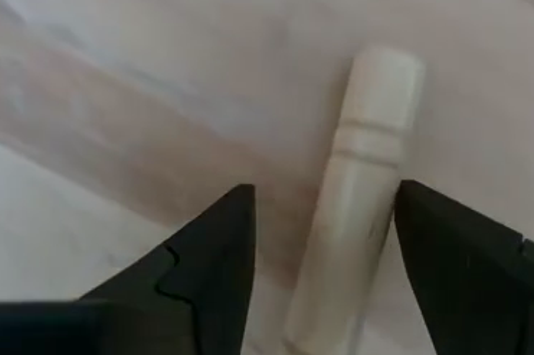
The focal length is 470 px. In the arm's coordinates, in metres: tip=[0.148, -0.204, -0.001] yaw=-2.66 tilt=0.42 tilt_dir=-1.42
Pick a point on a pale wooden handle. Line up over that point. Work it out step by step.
Pale wooden handle: pixel (361, 191)
Spot straight below the gripper: (321, 198)
Error right in the image ≈ 0.006 m
Error up in the image ≈ 0.003 m
Image right, in the arm's axes = (cos(yaw), sin(yaw)) = (cos(-2.66), sin(-2.66)) = (-0.886, -0.463)
Image up, in the arm's axes = (-sin(yaw), cos(yaw)) = (0.463, -0.886)
Move = error right · image right + error up · image up = 0.006 · (-0.886, -0.463) + 0.003 · (0.463, -0.886) = (-0.004, -0.005) m
Goal = tip + move = (0.148, -0.204) + (-0.004, -0.005) = (0.144, -0.209) m
Length of the move = √((-0.004)² + (-0.005)²) = 0.006 m
Lined up before the move (within 0.02 m)? 0.006 < 0.02, so yes
